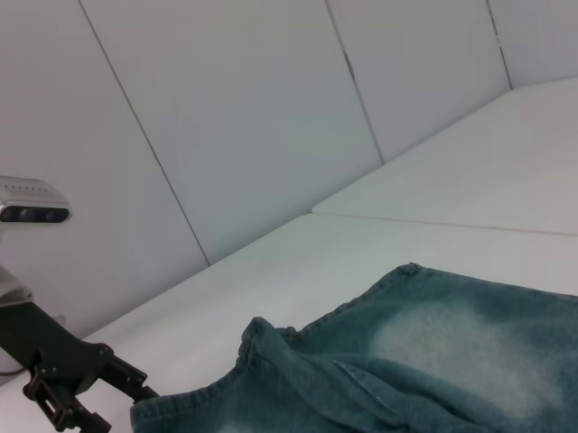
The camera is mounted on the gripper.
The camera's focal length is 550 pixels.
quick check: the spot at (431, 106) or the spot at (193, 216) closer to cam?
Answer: the spot at (193, 216)
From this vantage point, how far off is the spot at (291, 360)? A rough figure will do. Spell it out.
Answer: forty-six centimetres
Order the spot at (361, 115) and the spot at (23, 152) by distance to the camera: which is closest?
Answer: the spot at (23, 152)
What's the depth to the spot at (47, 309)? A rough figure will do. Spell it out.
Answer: eighty-one centimetres
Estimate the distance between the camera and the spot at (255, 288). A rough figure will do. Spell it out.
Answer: seventy-three centimetres
